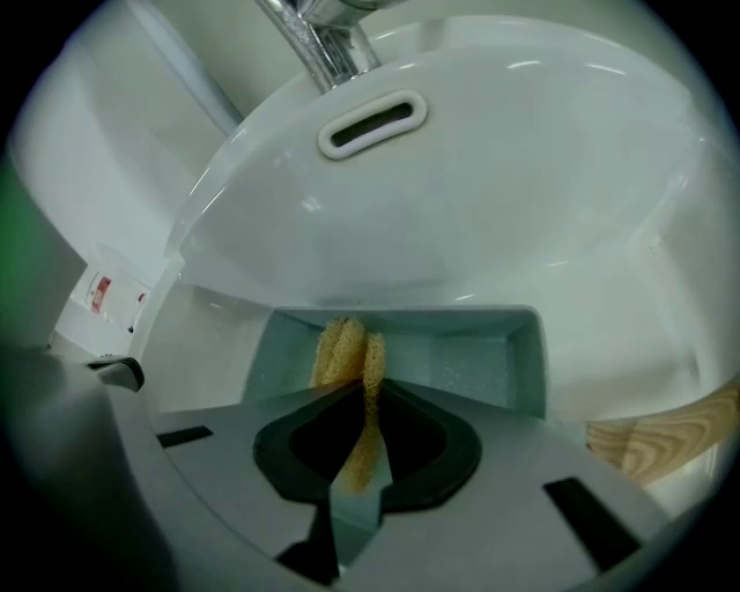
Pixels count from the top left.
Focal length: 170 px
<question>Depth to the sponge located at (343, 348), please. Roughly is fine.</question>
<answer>11 centimeters.</answer>
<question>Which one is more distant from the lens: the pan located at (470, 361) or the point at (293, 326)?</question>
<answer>The point at (293, 326).</answer>
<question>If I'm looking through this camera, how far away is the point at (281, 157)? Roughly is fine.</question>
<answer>7 centimeters.</answer>
